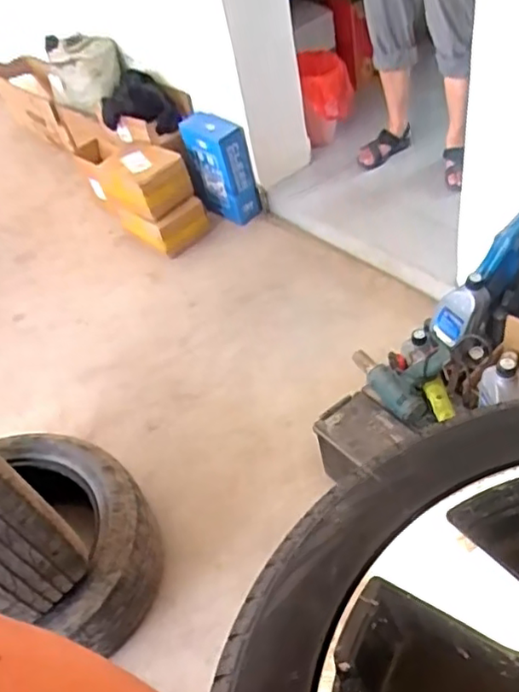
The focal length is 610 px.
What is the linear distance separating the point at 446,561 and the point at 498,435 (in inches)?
5.35

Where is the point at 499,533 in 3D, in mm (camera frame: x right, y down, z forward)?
(217, 167, 506)

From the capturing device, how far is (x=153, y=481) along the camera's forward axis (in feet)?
5.46

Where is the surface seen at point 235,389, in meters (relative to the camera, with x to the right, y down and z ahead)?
(-0.064, 0.149, 1.915)

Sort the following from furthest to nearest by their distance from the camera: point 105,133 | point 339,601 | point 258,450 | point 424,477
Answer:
point 105,133, point 258,450, point 424,477, point 339,601

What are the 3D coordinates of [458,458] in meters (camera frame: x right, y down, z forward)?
(0.177, 0.099, 0.519)

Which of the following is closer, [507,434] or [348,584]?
[348,584]

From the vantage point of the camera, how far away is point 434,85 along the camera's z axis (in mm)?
2492

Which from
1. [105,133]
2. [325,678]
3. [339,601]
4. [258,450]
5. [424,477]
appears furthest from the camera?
[105,133]

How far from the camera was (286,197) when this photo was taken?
266.1 centimetres

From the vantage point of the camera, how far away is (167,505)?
5.316 ft

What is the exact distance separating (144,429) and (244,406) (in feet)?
0.98

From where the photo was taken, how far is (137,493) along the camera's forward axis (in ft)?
4.94

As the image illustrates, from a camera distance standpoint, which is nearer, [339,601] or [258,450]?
[339,601]

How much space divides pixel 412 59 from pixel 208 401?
4.872 feet

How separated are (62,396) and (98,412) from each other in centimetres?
14.2

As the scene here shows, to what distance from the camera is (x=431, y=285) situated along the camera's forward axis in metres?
2.20

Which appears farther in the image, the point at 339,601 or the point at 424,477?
the point at 424,477

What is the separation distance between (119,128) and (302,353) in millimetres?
1161

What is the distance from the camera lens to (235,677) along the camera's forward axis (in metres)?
0.42

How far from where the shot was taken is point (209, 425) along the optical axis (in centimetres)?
181.7

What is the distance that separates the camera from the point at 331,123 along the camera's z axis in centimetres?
268.2

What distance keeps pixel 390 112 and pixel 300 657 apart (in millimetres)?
2418
